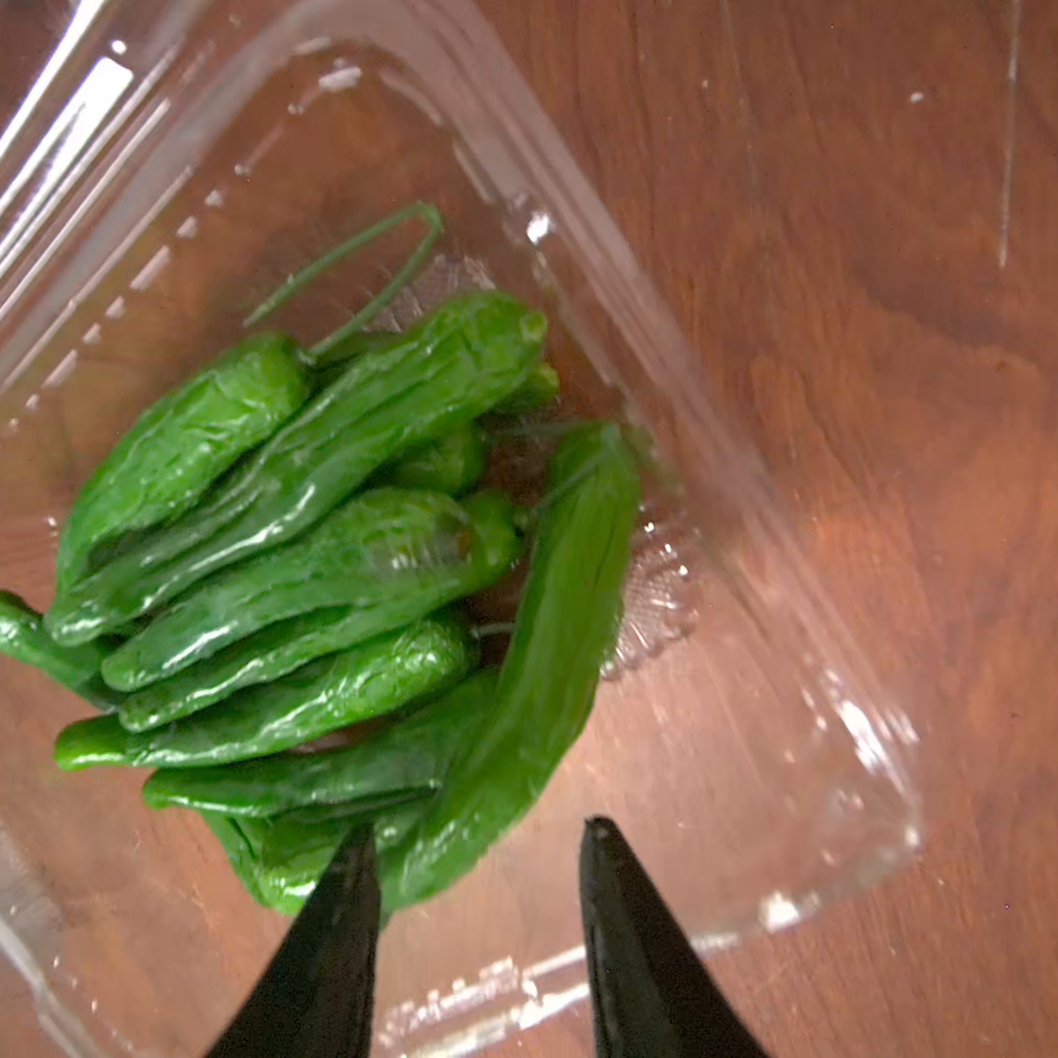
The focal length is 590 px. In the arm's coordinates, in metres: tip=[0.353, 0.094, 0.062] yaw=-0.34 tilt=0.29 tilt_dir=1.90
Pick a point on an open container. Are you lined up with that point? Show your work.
Open container: at (769, 697)
Spot straight below the gripper: (513, 808)
Offset right in the image ~ 0.053 m
Offset up in the image ~ 0.004 m
Image right, in the arm's axes = (cos(yaw), sin(yaw)) = (cos(-0.34), sin(-0.34)) = (0.943, -0.333)
Image up, in the arm's axes = (-sin(yaw), cos(yaw)) = (0.333, 0.943)
Move = offset right * image right + offset up * image up = 0.053 * (0.943, -0.333) + 0.004 * (0.333, 0.943) = (0.051, -0.014) m
New position = tip + move = (0.353, 0.094) + (0.051, -0.014) = (0.404, 0.080) m
Length of the move = sqrt(0.051**2 + (-0.014)**2) = 0.053 m
Lined up (within 0.02 m)? 0.053 >= 0.02, so no
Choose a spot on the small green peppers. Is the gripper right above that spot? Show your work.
Small green peppers: at (309, 568)
Spot straight below the gripper: (513, 808)
Offset right in the image ~ -0.040 m
Offset up in the image ~ 0.038 m
Image right, in the arm's axes = (cos(yaw), sin(yaw)) = (cos(-0.34), sin(-0.34)) = (0.943, -0.333)
Image up, in the arm's axes = (-sin(yaw), cos(yaw)) = (0.333, 0.943)
Move = offset right * image right + offset up * image up = -0.040 * (0.943, -0.333) + 0.038 * (0.333, 0.943) = (-0.025, 0.049) m
New position = tip + move = (0.353, 0.094) + (-0.025, 0.049) = (0.328, 0.143) m
Length of the move = sqrt((-0.025)**2 + 0.049**2) = 0.055 m
Lined up (within 0.02 m)? 0.055 >= 0.02, so no
